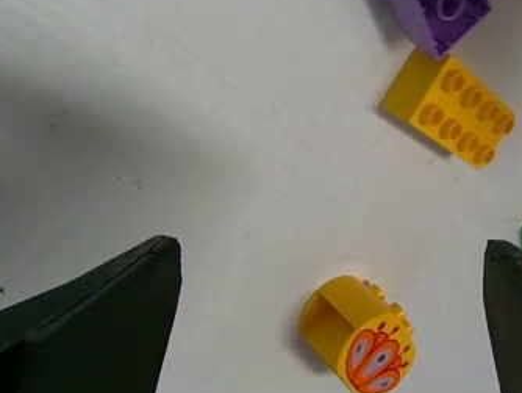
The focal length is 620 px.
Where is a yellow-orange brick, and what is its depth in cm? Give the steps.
Position in the image: (436, 94)
Edges: (431, 139), (473, 74)
Size in pixels = √((473 − 431)² + (139 − 74)²) = 77 px
Actual size ≈ 3.1 cm
Depth = focal length × actual size / size in pixels = 620 × 3.1 / 77 = 25.0 cm
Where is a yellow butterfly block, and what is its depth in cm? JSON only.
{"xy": [360, 332], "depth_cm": 27.0}
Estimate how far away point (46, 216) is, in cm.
19.0
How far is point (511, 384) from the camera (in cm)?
12.1
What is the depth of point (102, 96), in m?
0.183
